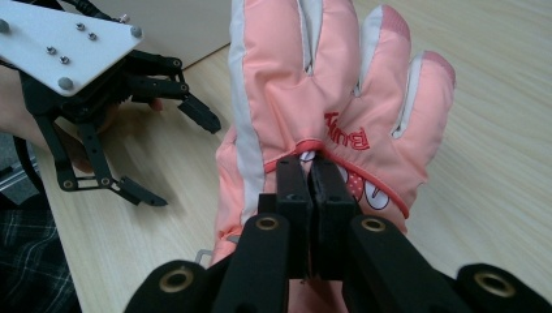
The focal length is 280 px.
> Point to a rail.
rail not visible
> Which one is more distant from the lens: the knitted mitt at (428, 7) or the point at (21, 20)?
not found
> Am I right that the pink fabric at (339, 84) is closer to the camera than the point at (124, 226), or not? (Y/N)
Y
